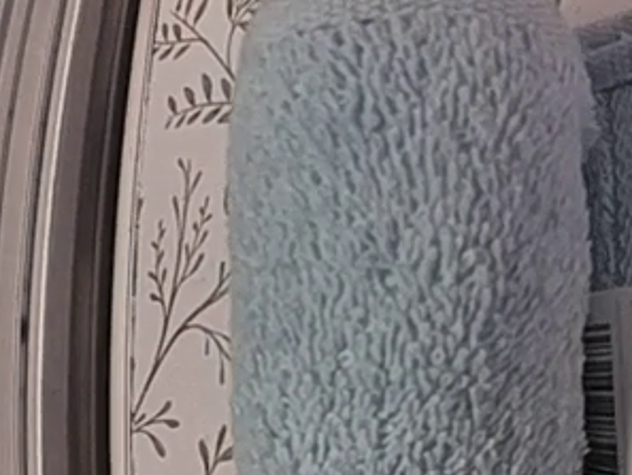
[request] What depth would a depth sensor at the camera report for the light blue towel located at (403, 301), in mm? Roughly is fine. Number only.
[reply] 73
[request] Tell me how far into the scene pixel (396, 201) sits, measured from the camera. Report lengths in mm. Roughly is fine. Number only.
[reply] 74
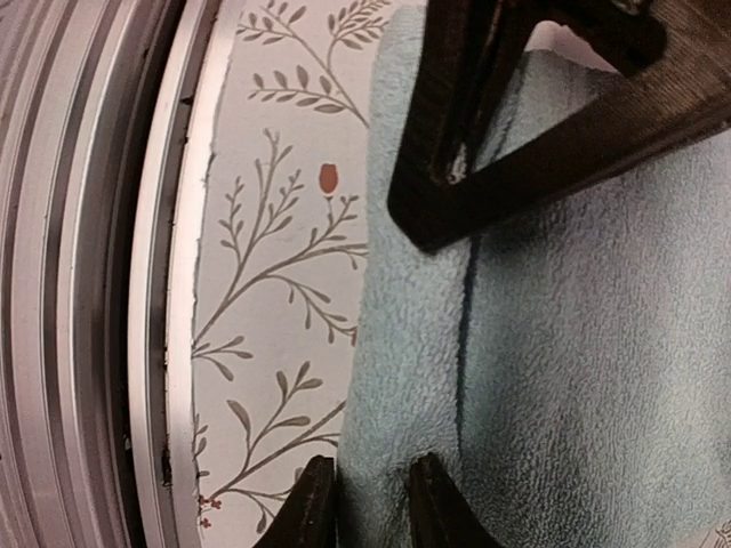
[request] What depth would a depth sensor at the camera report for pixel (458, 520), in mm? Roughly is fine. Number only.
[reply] 60
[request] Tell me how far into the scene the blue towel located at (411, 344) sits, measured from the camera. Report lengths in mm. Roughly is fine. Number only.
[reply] 90
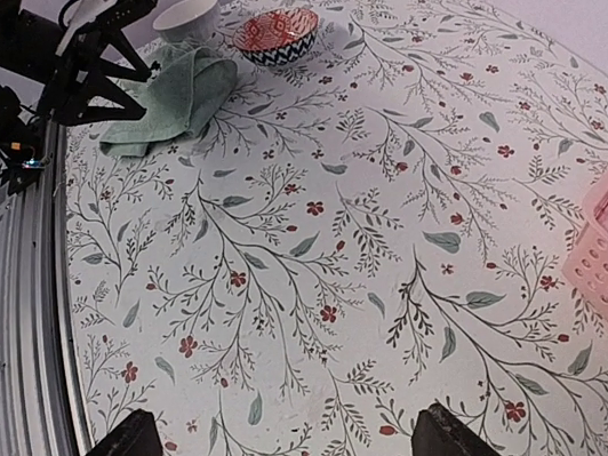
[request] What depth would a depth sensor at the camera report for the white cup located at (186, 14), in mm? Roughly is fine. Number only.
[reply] 581
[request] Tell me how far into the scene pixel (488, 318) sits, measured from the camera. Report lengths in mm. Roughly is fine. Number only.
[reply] 270
